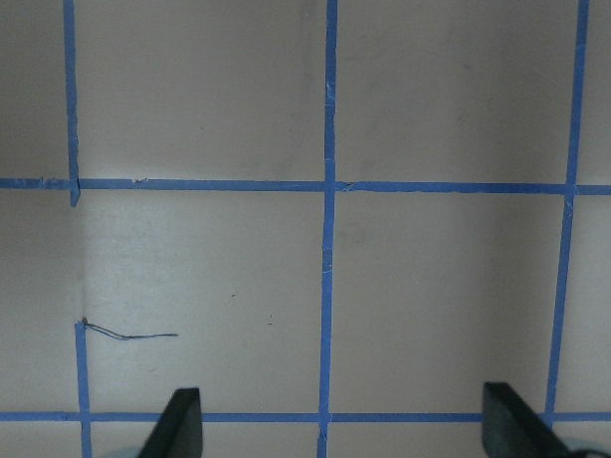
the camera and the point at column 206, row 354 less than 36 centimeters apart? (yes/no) no
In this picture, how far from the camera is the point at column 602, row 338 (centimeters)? roughly 47.9 centimeters
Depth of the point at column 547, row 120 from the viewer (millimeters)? roughly 448 millimeters
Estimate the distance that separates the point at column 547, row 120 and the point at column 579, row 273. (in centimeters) roughly 15.7 centimeters
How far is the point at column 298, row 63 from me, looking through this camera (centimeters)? roughly 43.6 centimeters
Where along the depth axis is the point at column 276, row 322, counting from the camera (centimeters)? roughly 46.9 centimeters
